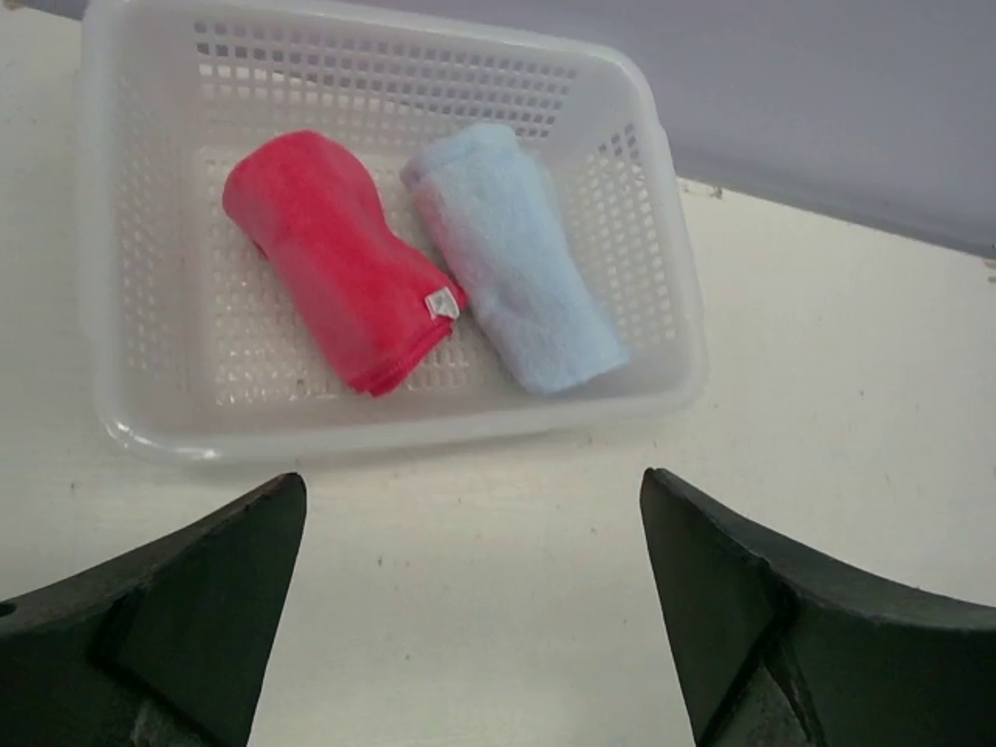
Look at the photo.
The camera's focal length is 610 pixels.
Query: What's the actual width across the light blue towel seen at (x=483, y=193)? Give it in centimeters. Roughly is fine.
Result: 8 centimeters
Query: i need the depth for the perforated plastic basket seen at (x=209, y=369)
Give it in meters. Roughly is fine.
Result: 0.38 meters
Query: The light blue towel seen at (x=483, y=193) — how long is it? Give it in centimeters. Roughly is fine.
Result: 18 centimeters
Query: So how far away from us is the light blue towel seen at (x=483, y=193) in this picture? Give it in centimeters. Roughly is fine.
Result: 40 centimeters
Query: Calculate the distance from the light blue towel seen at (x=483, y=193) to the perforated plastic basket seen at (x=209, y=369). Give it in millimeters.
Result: 210 millimeters
